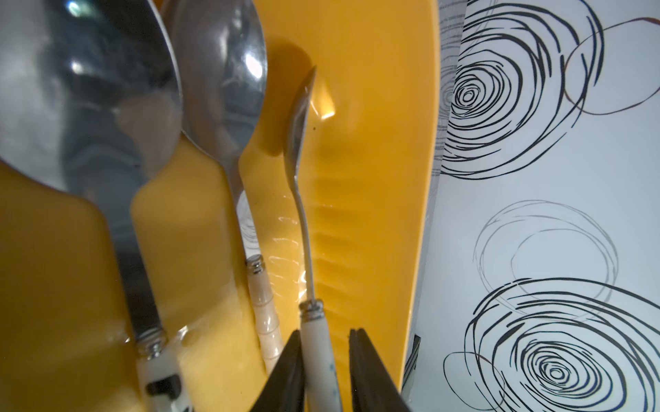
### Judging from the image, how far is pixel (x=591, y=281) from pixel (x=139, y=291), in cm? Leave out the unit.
58.8

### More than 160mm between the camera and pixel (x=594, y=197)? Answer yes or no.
yes

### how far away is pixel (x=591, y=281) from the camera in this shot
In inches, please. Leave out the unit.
14.9

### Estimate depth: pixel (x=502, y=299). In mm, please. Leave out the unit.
453

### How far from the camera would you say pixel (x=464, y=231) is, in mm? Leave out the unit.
480

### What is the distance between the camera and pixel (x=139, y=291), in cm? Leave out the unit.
7.3

